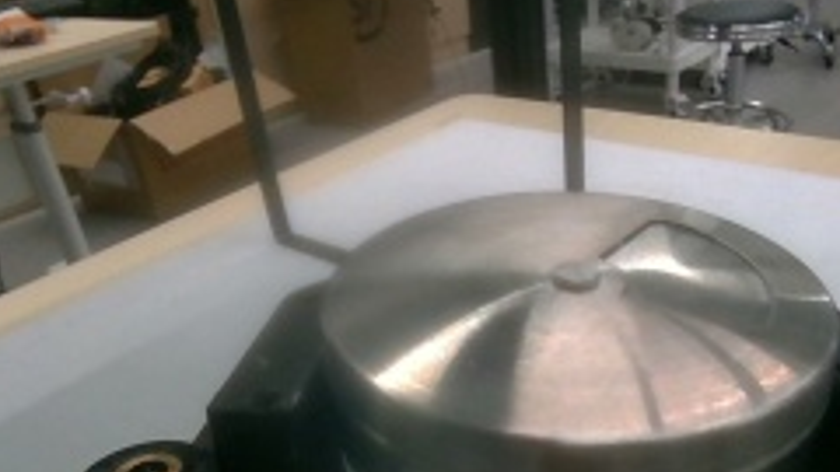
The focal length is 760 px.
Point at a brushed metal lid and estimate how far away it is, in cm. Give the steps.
Pixel: (582, 337)
Endpoints: (330, 379), (831, 379)
Span in pixels = 831 - 330 = 501 px
Real span: about 4.7 cm
Distance from the camera = focal length * real span / span in pixels = 760 * 4.7 / 501 = 7.1 cm
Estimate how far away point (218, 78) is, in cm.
229.6
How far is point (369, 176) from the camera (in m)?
0.516
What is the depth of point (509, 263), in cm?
8.5
